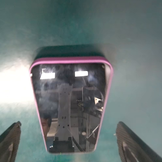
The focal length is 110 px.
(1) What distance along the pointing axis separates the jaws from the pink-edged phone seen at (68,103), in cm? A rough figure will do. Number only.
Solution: 2
